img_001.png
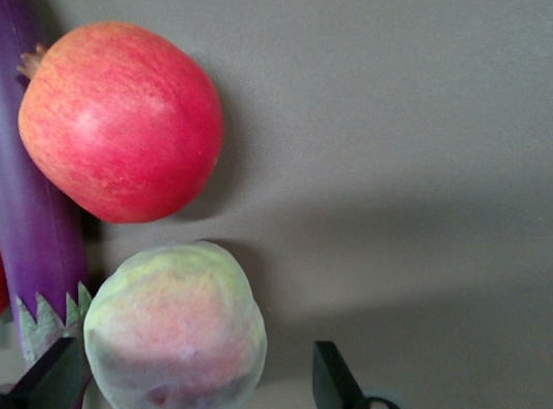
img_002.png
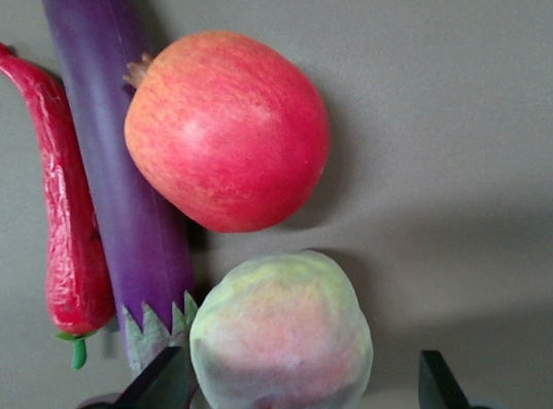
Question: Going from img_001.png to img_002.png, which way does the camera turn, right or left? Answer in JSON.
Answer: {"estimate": "left"}

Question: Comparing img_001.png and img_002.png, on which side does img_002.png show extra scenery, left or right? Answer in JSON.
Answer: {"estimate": "left"}

